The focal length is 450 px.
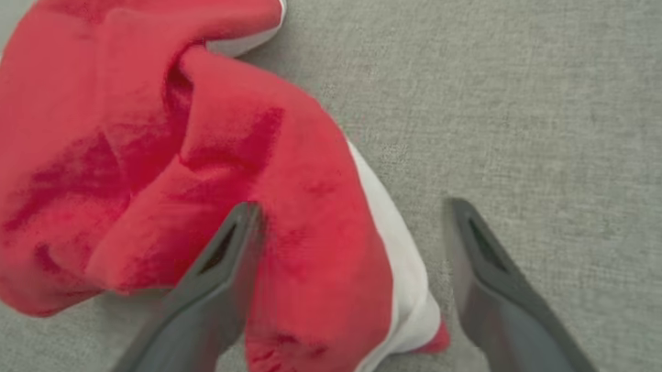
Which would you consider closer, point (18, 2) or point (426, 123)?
point (426, 123)

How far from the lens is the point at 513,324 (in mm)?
74

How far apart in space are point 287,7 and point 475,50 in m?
0.114

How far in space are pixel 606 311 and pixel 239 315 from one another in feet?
0.313

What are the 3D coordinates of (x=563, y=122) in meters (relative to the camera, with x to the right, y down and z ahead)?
(0.080, -0.022, 0.153)

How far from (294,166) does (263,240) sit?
0.76 inches

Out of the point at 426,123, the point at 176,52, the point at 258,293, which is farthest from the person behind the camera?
the point at 426,123

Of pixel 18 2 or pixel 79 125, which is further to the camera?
pixel 18 2

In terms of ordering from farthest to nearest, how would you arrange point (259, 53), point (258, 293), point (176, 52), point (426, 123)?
point (259, 53) > point (426, 123) > point (176, 52) > point (258, 293)

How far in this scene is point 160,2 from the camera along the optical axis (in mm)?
181

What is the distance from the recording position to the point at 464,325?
0.292 feet

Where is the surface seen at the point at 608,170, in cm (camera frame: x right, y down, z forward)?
(8.6, -0.5, 13.9)

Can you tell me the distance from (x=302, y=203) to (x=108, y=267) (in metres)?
0.048

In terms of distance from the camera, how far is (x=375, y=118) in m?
0.179

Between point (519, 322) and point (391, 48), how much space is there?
0.153 metres

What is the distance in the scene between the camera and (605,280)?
0.122 meters

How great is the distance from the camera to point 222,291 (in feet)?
0.270

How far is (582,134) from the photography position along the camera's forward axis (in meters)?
0.149

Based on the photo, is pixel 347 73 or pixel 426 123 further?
pixel 347 73

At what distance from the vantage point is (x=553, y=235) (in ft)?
0.437

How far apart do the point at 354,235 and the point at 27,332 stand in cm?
15.2

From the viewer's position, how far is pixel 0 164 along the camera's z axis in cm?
12.9

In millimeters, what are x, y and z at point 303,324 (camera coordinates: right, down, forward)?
(-6, 29, 95)
